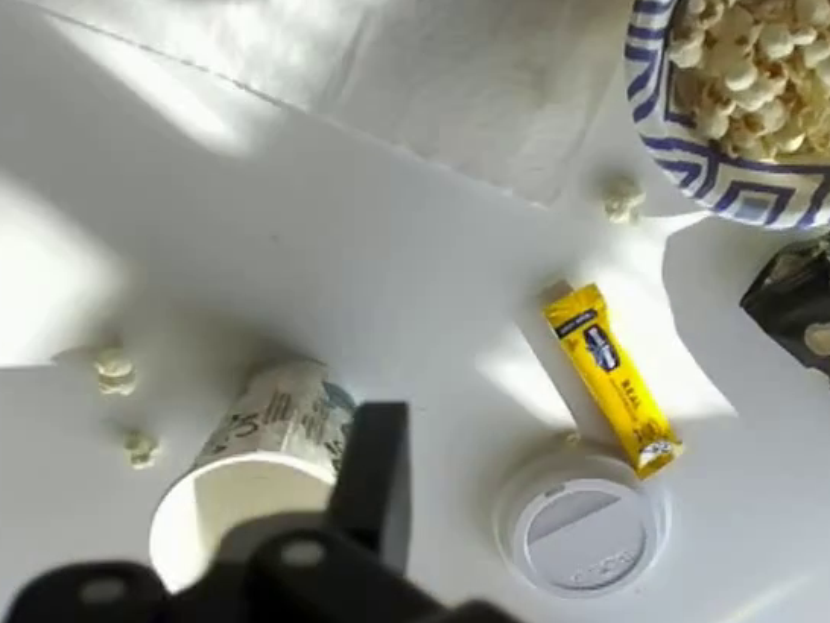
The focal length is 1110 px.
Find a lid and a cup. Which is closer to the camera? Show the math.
Lid: at (586, 520), depth ≈ 57.0 cm
Cup: at (295, 429), depth ≈ 46.5 cm
Compare the depths: 46.5 < 57.0
Closer: cup
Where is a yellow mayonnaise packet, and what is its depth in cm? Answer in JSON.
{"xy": [579, 315], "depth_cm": 52.5}
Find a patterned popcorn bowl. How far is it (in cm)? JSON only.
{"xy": [809, 189], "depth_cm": 49.3}
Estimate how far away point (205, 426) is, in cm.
55.0
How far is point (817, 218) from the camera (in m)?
0.488
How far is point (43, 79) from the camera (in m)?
0.480
